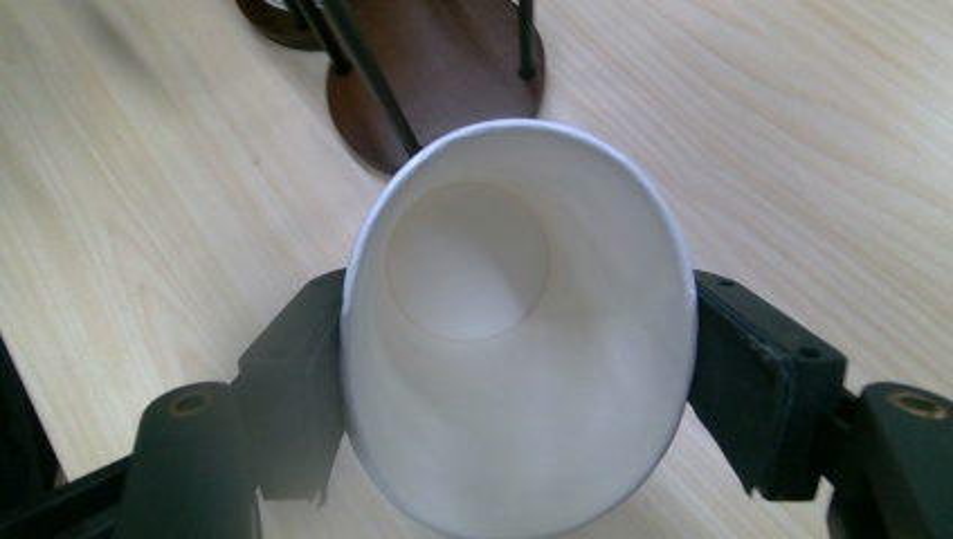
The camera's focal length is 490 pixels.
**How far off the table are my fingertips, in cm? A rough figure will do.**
10

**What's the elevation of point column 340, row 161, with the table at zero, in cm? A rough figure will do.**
0

